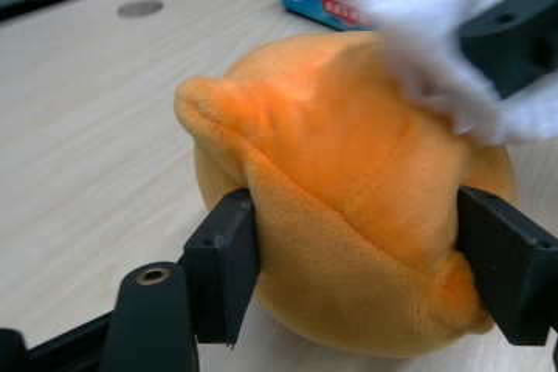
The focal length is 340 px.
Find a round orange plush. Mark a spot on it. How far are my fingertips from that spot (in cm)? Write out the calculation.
Where the fingertips would meet: at (357, 208), depth ≈ 11.4 cm
Round orange plush: at (349, 202), depth ≈ 7.8 cm
Ahead = object depth - fingertip depth = 7.8 - 11.4 = -3.6 cm
Right of the fingertips ≈ -0.5 cm
Down from the fingertips ≈ -0.4 cm
Total distance = √(ahead² + right² + down²) = √((-3.6)² + (-0.5)² + (-0.4)²) = 3.7 cm
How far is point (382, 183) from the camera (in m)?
0.078
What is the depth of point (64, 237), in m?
0.183
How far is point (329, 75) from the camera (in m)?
0.086
